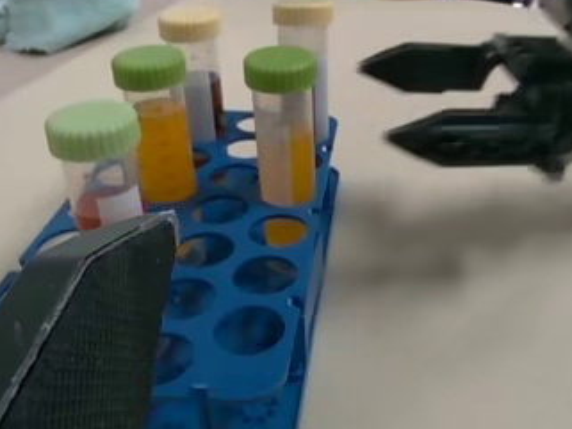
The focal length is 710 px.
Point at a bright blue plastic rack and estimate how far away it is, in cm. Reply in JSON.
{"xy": [239, 319], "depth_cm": 27.7}
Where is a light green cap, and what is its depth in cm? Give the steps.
Pixel: (89, 132)
Edges: (47, 139), (138, 121)
Size in pixels = sqrt((138 - 47)**2 + (139 - 121)**2) = 93 px
Real size ~ 3.3 cm
Distance from the camera = focal length * real size / size in pixels = 710 * 3.3 / 93 = 25.2 cm
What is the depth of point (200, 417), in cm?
25.1
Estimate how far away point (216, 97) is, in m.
0.411
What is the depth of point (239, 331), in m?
0.277
